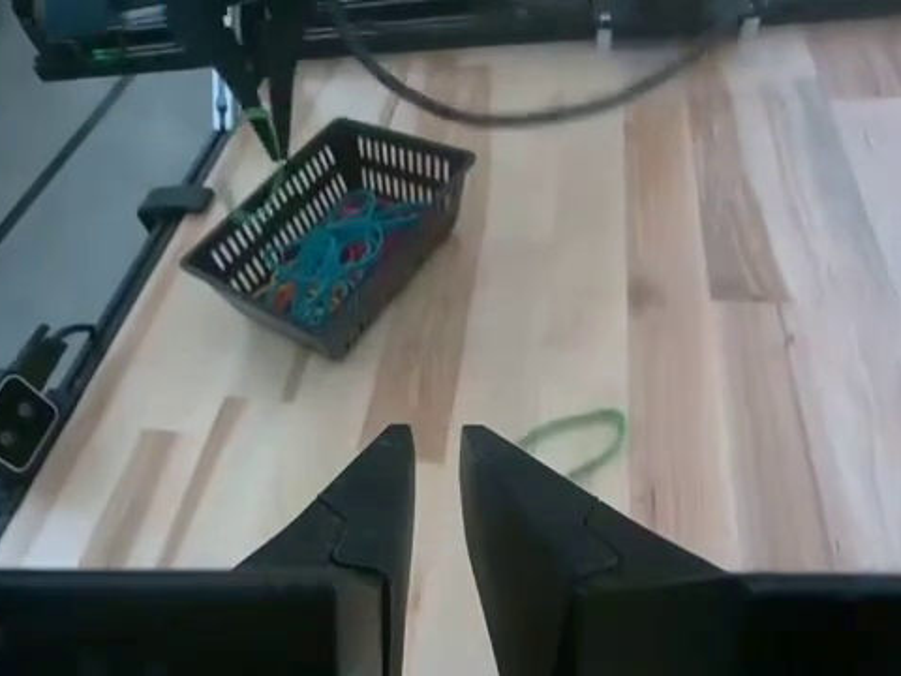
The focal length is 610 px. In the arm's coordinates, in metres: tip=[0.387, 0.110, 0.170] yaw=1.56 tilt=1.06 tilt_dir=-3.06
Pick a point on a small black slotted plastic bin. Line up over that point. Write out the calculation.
Small black slotted plastic bin: at (359, 156)
Spot straight below the gripper: (481, 665)
Error right in the image: about -0.049 m
Error up in the image: about 0.306 m
Image right, in the arm's axes = (cos(yaw), sin(yaw)) = (cos(1.56), sin(1.56)) = (0.011, 1.000)
Image up, in the arm's axes = (-sin(yaw), cos(yaw)) = (-1.000, 0.011)
Move = error right * image right + error up * image up = -0.049 * (0.011, 1.000) + 0.306 * (-1.000, 0.011) = (-0.307, -0.046) m
Goal = tip + move = (0.387, 0.110) + (-0.307, -0.046) = (0.080, 0.064) m
Length of the move = sqrt((-0.307)^2 + (-0.046)^2) = 0.310 m
Lined up already (within 0.02 m)? 0.310 >= 0.02, so no
